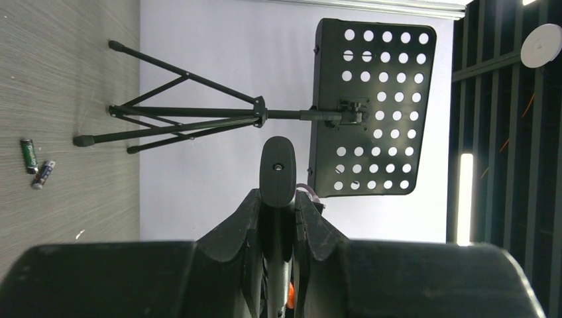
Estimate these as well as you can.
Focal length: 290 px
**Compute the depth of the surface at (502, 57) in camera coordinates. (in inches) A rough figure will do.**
79

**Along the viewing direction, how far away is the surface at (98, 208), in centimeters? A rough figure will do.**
52

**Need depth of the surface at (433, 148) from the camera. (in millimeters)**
908

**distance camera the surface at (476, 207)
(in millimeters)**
2189

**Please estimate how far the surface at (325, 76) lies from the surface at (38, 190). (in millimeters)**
534

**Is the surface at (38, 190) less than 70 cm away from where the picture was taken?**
Yes.

